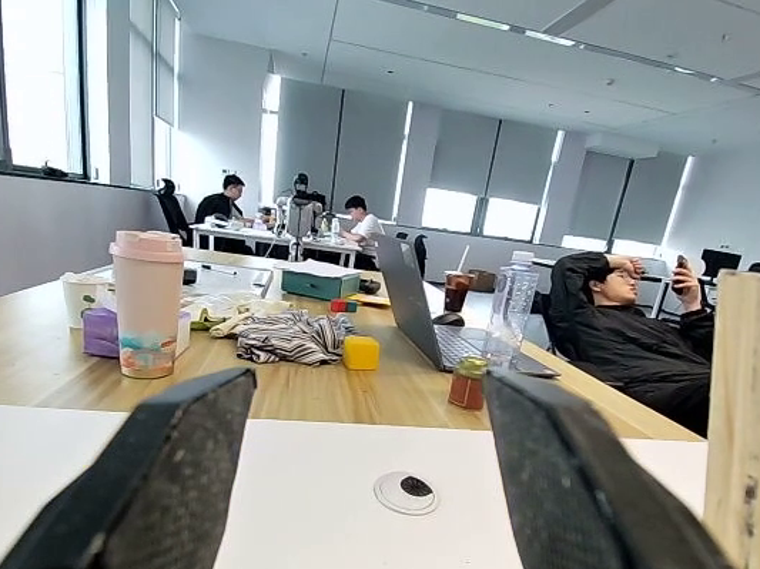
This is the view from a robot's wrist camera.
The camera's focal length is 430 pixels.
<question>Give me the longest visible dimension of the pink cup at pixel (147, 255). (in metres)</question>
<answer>0.175 m</answer>
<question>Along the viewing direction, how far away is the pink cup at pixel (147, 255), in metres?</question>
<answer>0.498 m</answer>
